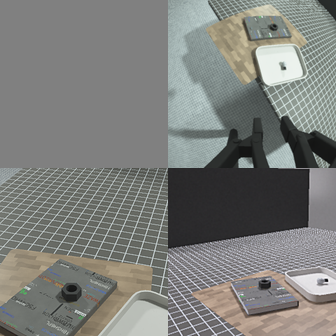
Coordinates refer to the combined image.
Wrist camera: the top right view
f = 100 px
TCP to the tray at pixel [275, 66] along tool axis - 29.4 centimeters
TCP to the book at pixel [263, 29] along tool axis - 34.0 centimeters
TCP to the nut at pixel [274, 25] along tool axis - 34.6 centimeters
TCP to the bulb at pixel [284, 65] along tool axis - 28.3 centimeters
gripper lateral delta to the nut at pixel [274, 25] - right 8.5 centimeters
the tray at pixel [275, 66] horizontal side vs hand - right
